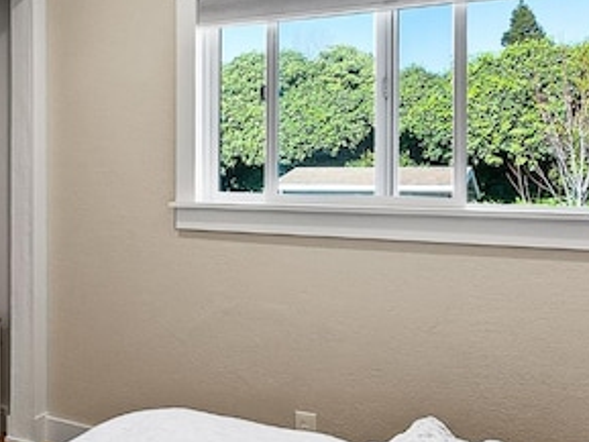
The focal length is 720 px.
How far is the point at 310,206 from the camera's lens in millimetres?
2801

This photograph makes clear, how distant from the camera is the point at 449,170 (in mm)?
2776

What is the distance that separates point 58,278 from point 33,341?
32 centimetres

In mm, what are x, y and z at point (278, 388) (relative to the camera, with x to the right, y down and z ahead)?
(-75, 655, 2886)

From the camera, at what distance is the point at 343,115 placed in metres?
2.91

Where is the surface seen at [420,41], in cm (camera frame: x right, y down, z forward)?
(47, -68, 279)

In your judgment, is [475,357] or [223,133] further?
[223,133]

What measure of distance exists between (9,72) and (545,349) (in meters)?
2.62

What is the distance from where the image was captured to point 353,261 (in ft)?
9.07

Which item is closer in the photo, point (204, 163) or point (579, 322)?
point (579, 322)

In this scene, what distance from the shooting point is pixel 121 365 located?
3161 millimetres

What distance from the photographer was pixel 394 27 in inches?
111

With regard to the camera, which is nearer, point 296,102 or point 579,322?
point 579,322

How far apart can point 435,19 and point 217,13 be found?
0.87 metres

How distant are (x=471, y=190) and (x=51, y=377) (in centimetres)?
207

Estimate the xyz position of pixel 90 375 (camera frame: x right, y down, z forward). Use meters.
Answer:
(-0.94, 0.71, 3.23)

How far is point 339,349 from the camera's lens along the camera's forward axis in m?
2.79

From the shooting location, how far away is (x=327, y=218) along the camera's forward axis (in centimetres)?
279

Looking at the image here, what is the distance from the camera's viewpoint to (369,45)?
285 cm

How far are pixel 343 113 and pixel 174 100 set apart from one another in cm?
71

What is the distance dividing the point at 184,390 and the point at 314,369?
23.7 inches
